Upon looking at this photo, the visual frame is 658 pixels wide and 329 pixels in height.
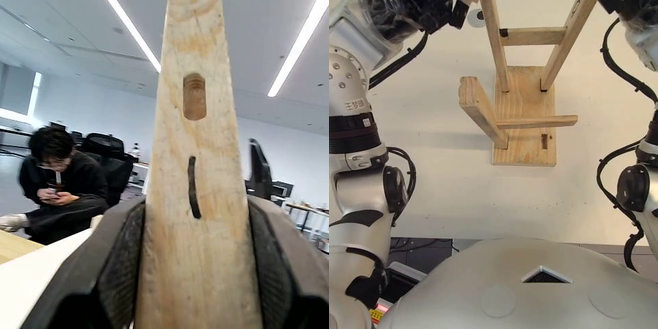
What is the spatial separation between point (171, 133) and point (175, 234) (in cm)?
4.5

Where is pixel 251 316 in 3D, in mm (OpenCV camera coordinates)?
(29, 51, 63)

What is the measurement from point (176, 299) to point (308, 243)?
0.046 meters

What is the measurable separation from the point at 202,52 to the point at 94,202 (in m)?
1.178

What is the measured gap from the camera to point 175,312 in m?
0.065

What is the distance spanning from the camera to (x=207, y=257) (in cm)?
7.1

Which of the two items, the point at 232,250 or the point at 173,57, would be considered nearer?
the point at 232,250

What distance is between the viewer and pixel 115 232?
0.216ft

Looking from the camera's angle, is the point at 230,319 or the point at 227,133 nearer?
the point at 230,319

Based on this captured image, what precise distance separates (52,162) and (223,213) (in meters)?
1.202

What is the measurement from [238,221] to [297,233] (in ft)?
0.071

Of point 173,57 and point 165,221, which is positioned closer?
point 165,221

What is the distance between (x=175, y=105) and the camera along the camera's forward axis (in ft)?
0.335

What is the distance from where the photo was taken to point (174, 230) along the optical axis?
7.7 cm

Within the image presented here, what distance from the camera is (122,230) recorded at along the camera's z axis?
0.067 meters

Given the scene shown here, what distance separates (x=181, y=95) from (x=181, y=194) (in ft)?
0.166

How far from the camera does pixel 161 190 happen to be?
85 millimetres

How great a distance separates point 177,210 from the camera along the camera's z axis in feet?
0.261

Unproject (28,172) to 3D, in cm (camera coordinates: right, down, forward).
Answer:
(-74.9, 4.9, 126.8)

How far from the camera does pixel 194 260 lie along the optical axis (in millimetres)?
71

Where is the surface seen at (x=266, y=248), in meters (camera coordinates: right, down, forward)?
(0.032, 0.026, 0.060)
